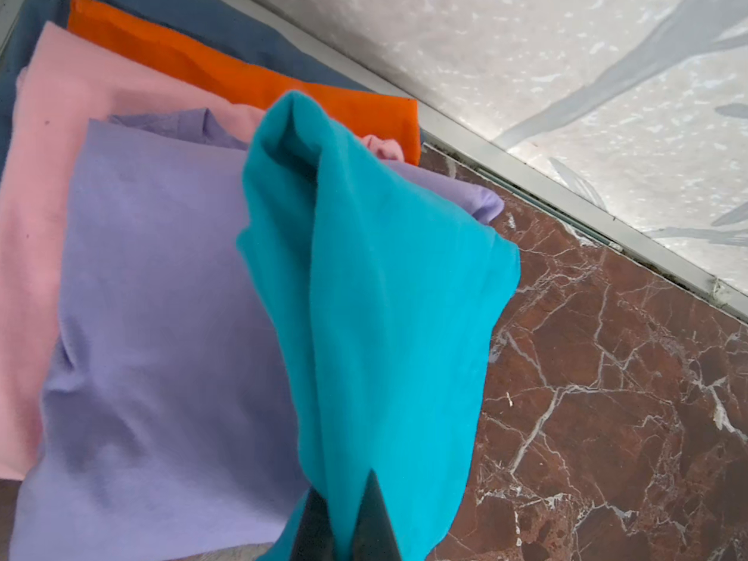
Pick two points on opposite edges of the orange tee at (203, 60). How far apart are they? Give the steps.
True size ≈ 20.3 cm
Edges: (69, 14), (419, 134)
Size in the image = √((419 − 69)² + (134 − 14)²) = 370 px
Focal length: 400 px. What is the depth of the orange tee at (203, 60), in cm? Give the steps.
Distance = focal length × true size ÷ size in the image = 400 × 20.3 ÷ 370 = 21.9 cm
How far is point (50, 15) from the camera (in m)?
0.208
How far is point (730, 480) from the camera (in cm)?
43.0
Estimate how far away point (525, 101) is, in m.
0.306
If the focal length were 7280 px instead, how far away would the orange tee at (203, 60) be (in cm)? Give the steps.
Distance = focal length × true size ÷ size in the image = 7280 × 20.3 ÷ 370 = 399.4 cm
